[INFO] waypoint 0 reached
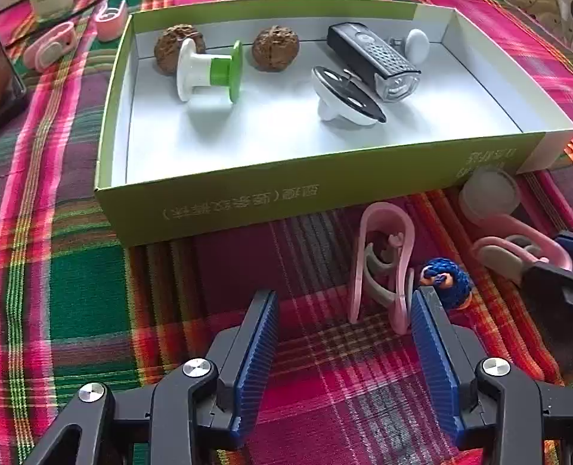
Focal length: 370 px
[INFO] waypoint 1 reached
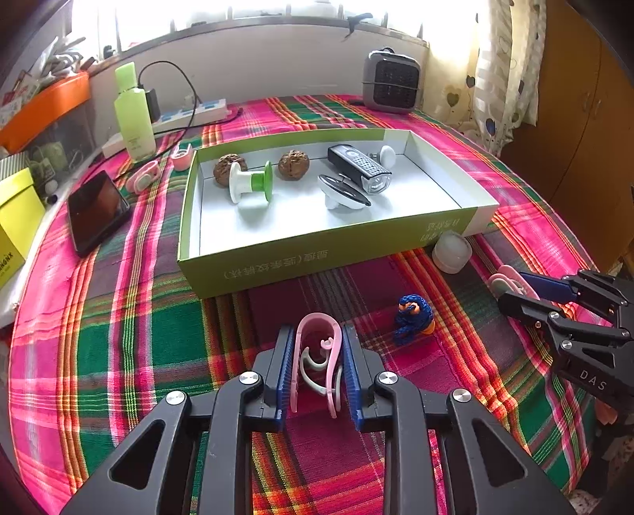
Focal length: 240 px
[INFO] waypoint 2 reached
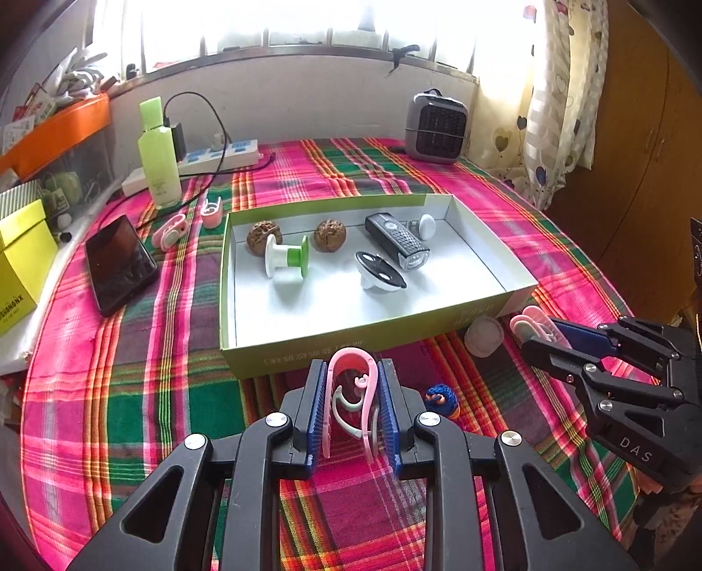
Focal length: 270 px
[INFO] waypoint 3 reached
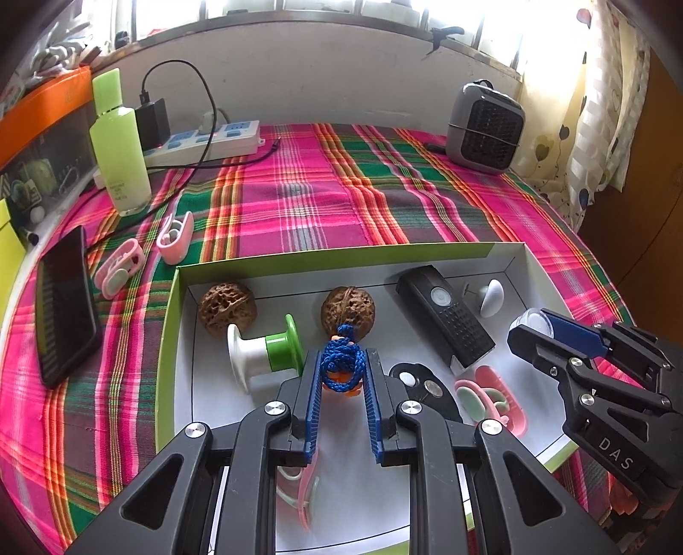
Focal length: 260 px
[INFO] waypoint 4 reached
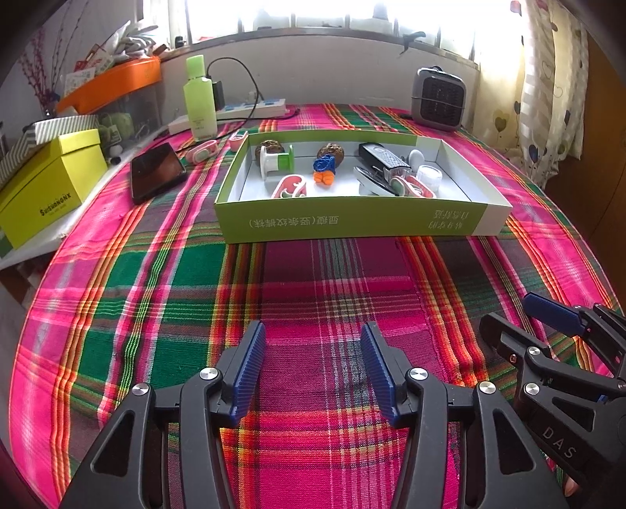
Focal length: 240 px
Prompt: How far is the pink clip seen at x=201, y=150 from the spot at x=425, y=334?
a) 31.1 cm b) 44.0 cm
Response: a

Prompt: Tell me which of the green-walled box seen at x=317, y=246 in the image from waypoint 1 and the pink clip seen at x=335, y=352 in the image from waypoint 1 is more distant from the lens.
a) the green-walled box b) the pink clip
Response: a

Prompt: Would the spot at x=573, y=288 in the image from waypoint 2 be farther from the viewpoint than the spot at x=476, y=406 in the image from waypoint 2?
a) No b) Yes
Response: b

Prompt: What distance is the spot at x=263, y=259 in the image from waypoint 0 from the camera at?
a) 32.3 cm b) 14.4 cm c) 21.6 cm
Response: b

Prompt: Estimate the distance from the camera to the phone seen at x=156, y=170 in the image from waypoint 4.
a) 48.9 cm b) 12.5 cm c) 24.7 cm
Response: c

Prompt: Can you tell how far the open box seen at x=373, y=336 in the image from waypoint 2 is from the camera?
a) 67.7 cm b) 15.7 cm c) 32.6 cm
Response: b

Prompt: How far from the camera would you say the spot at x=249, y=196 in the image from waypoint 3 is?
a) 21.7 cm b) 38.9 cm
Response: a

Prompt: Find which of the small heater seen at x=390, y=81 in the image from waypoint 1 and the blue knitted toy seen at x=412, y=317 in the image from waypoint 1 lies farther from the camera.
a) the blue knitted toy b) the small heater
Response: b

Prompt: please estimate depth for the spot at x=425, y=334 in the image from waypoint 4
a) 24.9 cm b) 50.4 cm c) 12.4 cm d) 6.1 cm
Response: c

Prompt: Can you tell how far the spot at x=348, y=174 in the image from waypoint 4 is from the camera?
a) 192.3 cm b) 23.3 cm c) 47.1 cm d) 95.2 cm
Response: b

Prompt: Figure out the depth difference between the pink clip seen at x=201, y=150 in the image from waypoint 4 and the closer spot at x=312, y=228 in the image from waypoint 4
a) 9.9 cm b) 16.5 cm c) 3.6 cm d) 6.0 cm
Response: a

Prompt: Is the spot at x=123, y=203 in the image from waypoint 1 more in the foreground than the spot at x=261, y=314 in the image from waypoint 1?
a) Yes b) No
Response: b

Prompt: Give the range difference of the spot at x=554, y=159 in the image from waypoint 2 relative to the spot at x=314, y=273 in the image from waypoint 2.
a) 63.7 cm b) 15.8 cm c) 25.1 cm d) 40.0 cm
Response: c

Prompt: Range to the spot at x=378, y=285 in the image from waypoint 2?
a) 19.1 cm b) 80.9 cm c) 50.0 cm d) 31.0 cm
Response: a

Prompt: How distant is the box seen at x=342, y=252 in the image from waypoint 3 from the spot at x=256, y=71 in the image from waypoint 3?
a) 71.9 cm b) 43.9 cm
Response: b

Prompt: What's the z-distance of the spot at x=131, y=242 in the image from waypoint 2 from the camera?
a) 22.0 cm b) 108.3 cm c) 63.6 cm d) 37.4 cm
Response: a

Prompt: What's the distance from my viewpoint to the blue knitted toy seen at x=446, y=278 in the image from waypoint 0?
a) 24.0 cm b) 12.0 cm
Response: b

